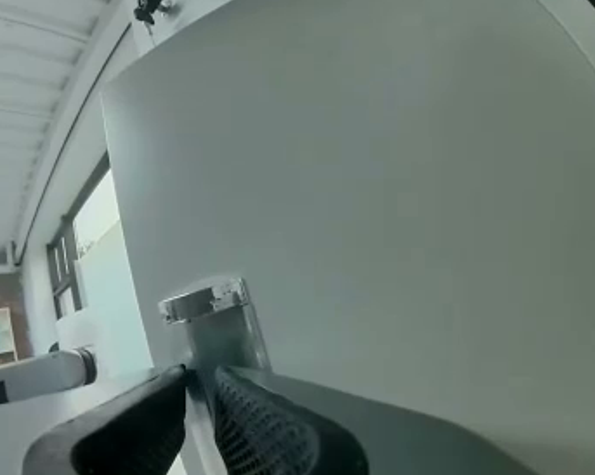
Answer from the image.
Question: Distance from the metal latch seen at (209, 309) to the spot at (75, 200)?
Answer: ~9.4 feet.

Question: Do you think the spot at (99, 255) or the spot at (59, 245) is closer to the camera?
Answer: The spot at (99, 255).

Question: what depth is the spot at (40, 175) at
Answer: ~5.0 feet.

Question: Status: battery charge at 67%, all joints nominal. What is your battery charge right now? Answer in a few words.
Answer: It is at 67%

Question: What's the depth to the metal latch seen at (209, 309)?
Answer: ~0.3 feet.

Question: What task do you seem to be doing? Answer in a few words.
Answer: Reaching for a metal fitting

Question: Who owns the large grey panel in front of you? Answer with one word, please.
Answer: Unknown

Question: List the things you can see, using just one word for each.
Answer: Gripper, panel, fitting, window, ceiling

